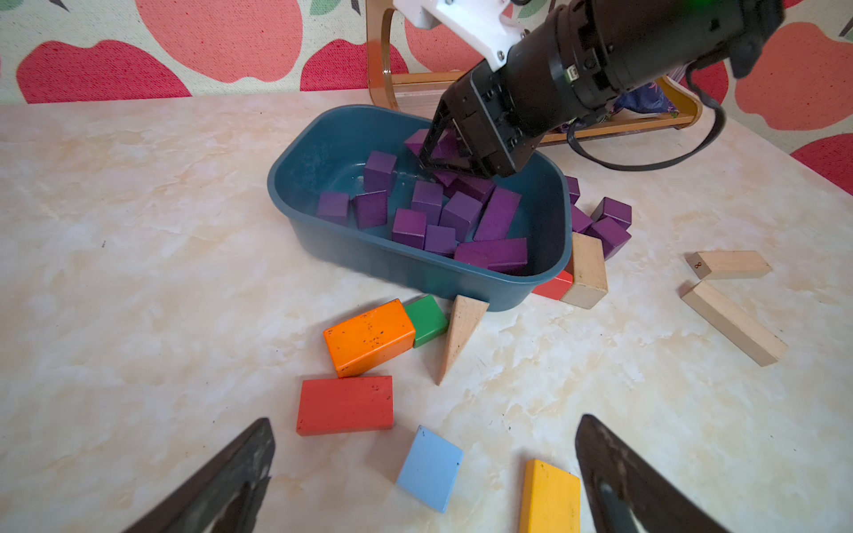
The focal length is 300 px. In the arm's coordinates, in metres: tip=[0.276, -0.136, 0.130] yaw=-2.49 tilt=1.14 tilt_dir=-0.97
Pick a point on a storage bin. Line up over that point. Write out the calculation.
Storage bin: pixel (368, 258)
Where the gripper would land: (404, 464)
Gap right in the picture ≈ -0.033 m
Gap up in the picture ≈ 0.130 m
Picture right, in the arm's axes = (cos(yaw), sin(yaw)) = (cos(-2.49), sin(-2.49)) = (-0.795, -0.606)
Picture up, in the arm's axes = (-sin(yaw), cos(yaw)) = (0.606, -0.795)
Move = gap right × picture right + gap up × picture up = -0.033 × (-0.795, -0.606) + 0.130 × (0.606, -0.795) = (0.105, -0.083) m
Target = tip + move = (0.276, -0.136) + (0.105, -0.083) = (0.381, -0.219) m
Distance to move = √(0.105² + (-0.083)²) = 0.134 m
Lined up to begin with (within 0.02 m)? 0.134 ≥ 0.02, so no
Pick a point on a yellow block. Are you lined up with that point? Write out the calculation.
Yellow block: pixel (548, 497)
Where the gripper would land: (404, 464)
Gap right in the picture ≈ 0.087 m
Gap up in the picture ≈ -0.013 m
Picture right, in the arm's axes = (cos(yaw), sin(yaw)) = (cos(-2.49), sin(-2.49)) = (-0.795, -0.606)
Picture up, in the arm's axes = (-sin(yaw), cos(yaw)) = (0.606, -0.795)
Move = gap right × picture right + gap up × picture up = 0.087 × (-0.795, -0.606) + (-0.013) × (0.606, -0.795) = (-0.077, -0.042) m
Target = tip + move = (0.276, -0.136) + (-0.077, -0.042) = (0.199, -0.178) m
Distance to move = √((-0.077)² + (-0.042)²) = 0.088 m
Lined up (within 0.02 m)? 0.088 ≥ 0.02, so no
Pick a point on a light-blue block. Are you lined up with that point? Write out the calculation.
Light-blue block: pixel (430, 469)
Where the gripper would land: (404, 464)
Gap right in the picture ≈ 0.015 m
Gap up in the picture ≈ -0.002 m
Picture right, in the arm's axes = (cos(yaw), sin(yaw)) = (cos(-2.49), sin(-2.49)) = (-0.795, -0.606)
Picture up, in the arm's axes = (-sin(yaw), cos(yaw)) = (0.606, -0.795)
Move = gap right × picture right + gap up × picture up = 0.015 × (-0.795, -0.606) + (-0.002) × (0.606, -0.795) = (-0.013, -0.007) m
Target = tip + move = (0.276, -0.136) + (-0.013, -0.007) = (0.263, -0.143) m
Distance to move = √((-0.013)² + (-0.007)²) = 0.015 m
Lined up (within 0.02 m)? 0.015 < 0.02, so yes
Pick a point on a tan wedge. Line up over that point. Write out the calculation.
Tan wedge: pixel (456, 332)
Where the gripper would land: (404, 464)
Gap right in the picture ≈ 0.035 m
Gap up in the picture ≈ 0.076 m
Picture right, in the arm's axes = (cos(yaw), sin(yaw)) = (cos(-2.49), sin(-2.49)) = (-0.795, -0.606)
Picture up, in the arm's axes = (-sin(yaw), cos(yaw)) = (0.606, -0.795)
Move = gap right × picture right + gap up × picture up = 0.035 × (-0.795, -0.606) + 0.076 × (0.606, -0.795) = (0.018, -0.082) m
Target = tip + move = (0.276, -0.136) + (0.018, -0.082) = (0.294, -0.218) m
Distance to move = √(0.018² + (-0.082)²) = 0.084 m
Lined up to begin with (within 0.02 m)? 0.084 ≥ 0.02, so no
